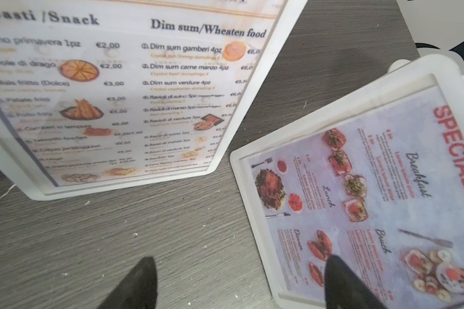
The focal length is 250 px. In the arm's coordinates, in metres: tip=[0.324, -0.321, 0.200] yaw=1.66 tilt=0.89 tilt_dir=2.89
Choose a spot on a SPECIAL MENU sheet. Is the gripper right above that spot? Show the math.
SPECIAL MENU sheet: pixel (393, 209)
Spot straight below the gripper: (168, 243)
Gap right in the picture ≈ 0.126 m
Gap up in the picture ≈ 0.026 m
Picture right, in the arm's axes = (cos(yaw), sin(yaw)) = (cos(1.66), sin(1.66)) = (-0.089, 0.996)
Picture up, in the arm's axes = (-sin(yaw), cos(yaw)) = (-0.996, -0.089)
Move = gap right · picture right + gap up · picture up = 0.126 · (-0.089, 0.996) + 0.026 · (-0.996, -0.089) = (-0.037, 0.123) m
New position = tip + move = (0.324, -0.321) + (-0.037, 0.123) = (0.287, -0.198) m
Distance to move = √((-0.037)² + 0.123²) = 0.128 m
Lined up (within 0.02 m)? 0.128 ≥ 0.02, so no
